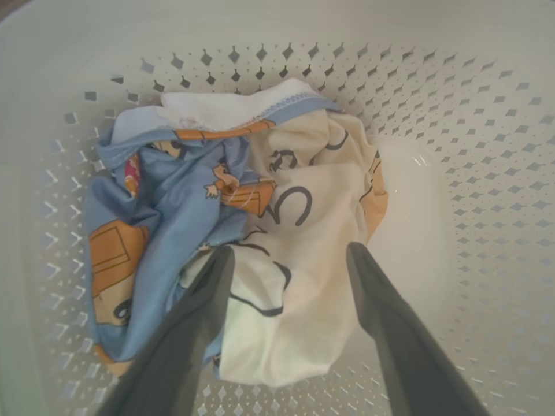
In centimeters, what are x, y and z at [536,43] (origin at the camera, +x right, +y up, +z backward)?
(12.0, 7.7, -11.5)

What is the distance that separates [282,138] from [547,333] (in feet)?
0.639

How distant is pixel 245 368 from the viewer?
0.119 meters

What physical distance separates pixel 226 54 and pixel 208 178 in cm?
5.2

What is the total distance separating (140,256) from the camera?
124 millimetres

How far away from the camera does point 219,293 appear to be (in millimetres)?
85

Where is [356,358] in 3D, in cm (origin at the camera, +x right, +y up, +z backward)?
(5.9, -11.3, -21.0)

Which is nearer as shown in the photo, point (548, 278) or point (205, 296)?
point (205, 296)

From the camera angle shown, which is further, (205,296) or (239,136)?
(239,136)

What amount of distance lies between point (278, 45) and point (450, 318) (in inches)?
8.91

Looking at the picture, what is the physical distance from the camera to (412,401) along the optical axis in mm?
54

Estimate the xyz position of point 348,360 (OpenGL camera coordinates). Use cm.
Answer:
(5.3, -11.4, -21.0)

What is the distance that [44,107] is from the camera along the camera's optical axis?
0.097 meters

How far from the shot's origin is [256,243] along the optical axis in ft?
0.403

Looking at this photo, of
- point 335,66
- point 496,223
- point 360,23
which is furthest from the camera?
point 496,223

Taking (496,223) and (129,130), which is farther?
(496,223)

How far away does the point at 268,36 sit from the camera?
4.38 inches

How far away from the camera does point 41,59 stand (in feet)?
0.288

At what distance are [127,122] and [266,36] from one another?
69mm

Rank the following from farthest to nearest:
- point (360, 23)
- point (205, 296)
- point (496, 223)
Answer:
point (496, 223)
point (360, 23)
point (205, 296)

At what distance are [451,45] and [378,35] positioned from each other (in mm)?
39

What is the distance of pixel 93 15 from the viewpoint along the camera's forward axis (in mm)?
86

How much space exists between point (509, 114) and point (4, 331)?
10.12 inches
